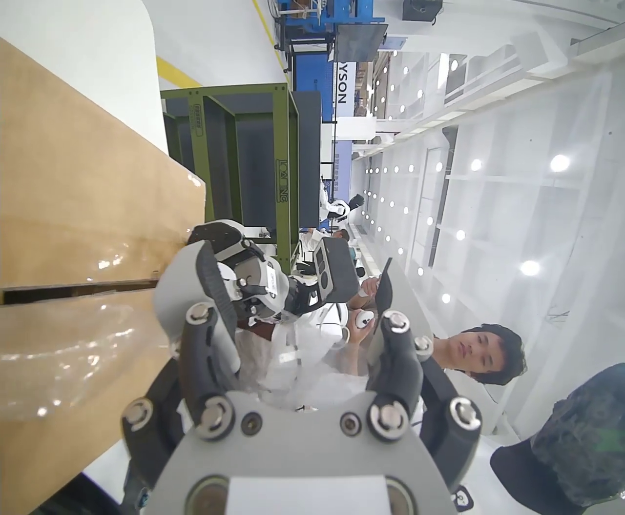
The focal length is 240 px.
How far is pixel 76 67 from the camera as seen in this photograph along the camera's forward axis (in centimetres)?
25.5

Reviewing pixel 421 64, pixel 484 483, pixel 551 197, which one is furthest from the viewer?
pixel 421 64

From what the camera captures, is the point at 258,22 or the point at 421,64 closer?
the point at 258,22

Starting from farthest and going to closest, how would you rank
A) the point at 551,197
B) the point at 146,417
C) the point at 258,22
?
1. the point at 551,197
2. the point at 258,22
3. the point at 146,417

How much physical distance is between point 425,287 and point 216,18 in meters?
6.669

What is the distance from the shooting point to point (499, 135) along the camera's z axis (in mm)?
4338

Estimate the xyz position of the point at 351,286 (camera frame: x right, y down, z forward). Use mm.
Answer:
(47, 26, 230)

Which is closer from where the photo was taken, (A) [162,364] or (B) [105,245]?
(B) [105,245]

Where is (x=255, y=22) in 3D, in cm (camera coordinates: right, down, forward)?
(-58.9, -283.6, 260.2)

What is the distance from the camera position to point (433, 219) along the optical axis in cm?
603.6

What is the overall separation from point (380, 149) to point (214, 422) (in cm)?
772.9

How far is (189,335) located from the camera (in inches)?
3.05

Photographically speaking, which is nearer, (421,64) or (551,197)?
(551,197)

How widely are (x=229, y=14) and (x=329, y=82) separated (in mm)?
3273

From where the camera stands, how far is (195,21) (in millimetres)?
1482

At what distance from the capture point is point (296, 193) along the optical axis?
1214 mm

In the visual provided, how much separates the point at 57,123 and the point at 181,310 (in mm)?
137

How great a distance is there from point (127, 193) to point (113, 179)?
0.049 feet

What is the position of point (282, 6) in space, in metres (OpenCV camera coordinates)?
(-0.360, -4.169, 3.536)

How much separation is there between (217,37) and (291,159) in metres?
1.634

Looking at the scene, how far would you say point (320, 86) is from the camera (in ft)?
15.402

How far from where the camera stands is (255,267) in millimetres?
272

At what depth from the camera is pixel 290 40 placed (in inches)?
153.29
